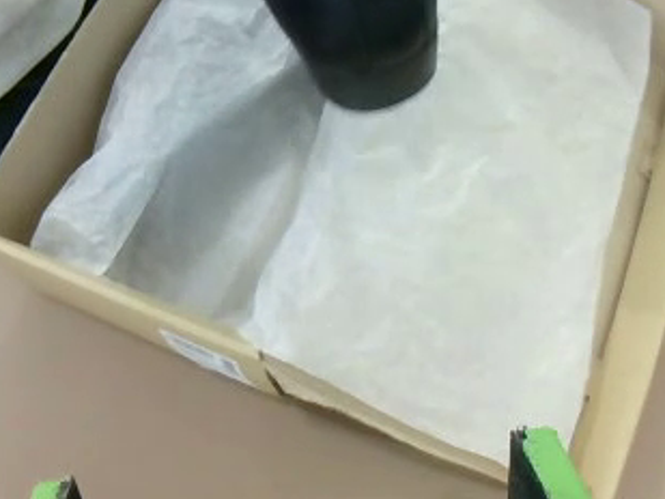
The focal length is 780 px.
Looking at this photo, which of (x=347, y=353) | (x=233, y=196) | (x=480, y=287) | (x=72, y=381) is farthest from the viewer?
(x=72, y=381)

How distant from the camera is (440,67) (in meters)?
0.454

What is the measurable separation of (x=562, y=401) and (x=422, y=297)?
12.2 cm

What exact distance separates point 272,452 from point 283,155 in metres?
0.189

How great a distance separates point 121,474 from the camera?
19.52 inches

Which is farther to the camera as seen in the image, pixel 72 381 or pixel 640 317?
pixel 72 381

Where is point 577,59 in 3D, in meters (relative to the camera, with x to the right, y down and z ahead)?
(0.170, -0.129, 0.511)

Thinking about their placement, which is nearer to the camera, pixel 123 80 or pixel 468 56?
pixel 468 56

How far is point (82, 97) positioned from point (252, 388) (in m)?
0.231

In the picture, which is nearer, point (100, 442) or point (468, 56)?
point (468, 56)

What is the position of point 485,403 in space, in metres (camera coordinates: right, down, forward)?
(0.088, 0.089, 0.440)

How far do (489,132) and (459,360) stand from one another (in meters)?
0.138

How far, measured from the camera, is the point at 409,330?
0.423 m

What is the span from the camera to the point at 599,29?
513 mm

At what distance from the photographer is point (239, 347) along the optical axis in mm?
391

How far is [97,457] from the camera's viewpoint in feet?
1.644

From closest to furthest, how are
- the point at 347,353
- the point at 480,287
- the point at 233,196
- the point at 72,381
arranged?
the point at 347,353 → the point at 480,287 → the point at 233,196 → the point at 72,381

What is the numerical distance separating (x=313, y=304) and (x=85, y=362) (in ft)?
0.699

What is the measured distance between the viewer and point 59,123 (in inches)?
19.72

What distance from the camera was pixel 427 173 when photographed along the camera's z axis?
442 millimetres

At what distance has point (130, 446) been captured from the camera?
502mm

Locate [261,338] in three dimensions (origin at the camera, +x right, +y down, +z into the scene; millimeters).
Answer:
(-36, 45, 393)

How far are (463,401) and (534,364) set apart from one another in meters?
0.058
